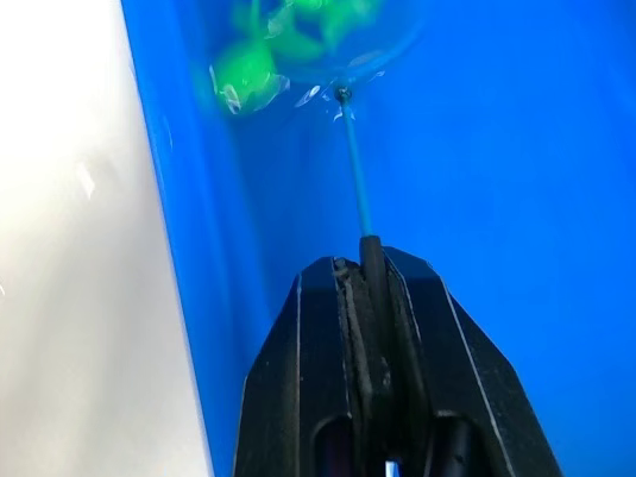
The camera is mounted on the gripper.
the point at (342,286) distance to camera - 7.8 cm.
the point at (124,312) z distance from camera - 16.0 cm.
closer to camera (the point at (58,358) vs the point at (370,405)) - The point at (370,405).
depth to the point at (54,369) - 15.5 cm.
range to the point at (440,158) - 16.4 cm.
